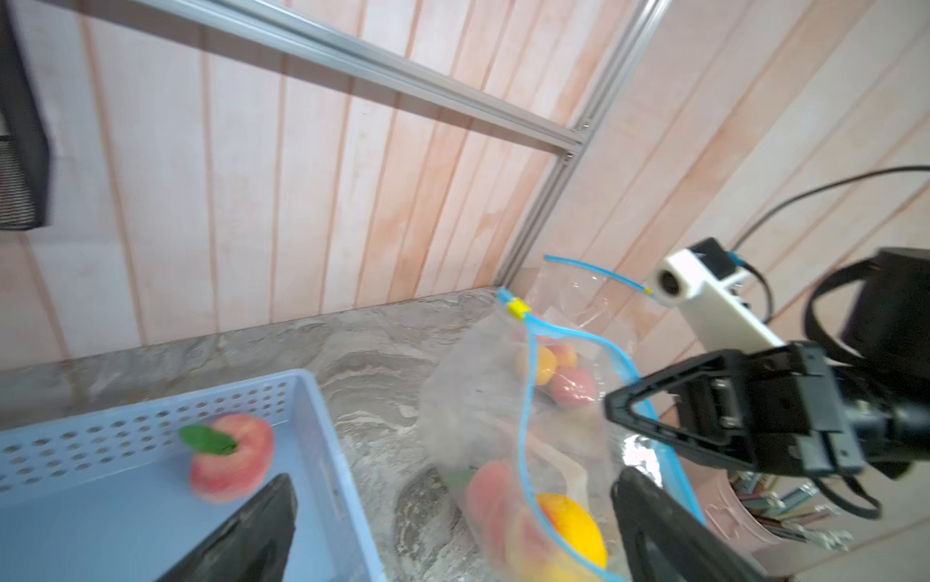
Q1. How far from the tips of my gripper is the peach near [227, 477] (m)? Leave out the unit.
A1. 0.306

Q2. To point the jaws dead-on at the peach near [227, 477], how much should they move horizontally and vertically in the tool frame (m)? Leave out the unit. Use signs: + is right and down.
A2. [-0.208, 0.182]

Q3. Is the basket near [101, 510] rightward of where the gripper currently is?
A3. no

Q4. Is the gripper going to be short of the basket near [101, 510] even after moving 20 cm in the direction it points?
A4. no

